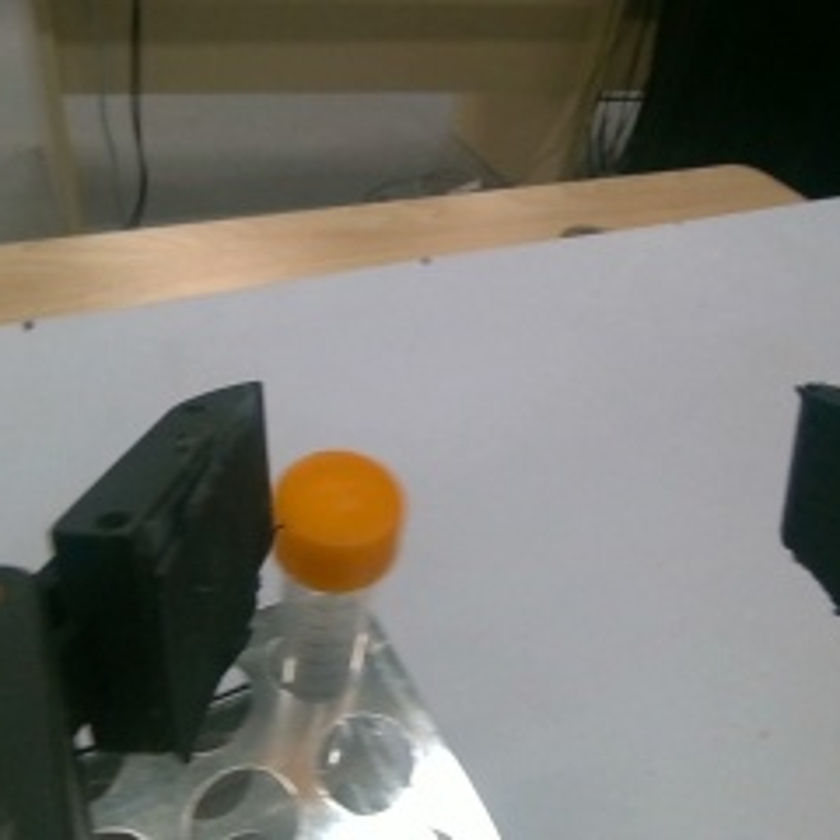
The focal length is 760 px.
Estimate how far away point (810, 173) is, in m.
1.32
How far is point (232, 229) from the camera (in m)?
0.45
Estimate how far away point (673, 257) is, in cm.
48.0
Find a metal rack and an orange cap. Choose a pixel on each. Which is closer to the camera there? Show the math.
Metal rack: pixel (355, 775), depth ≈ 13.8 cm
Orange cap: pixel (334, 523), depth ≈ 11.5 cm
Compare the depths: 11.5 < 13.8
Closer to the camera: orange cap
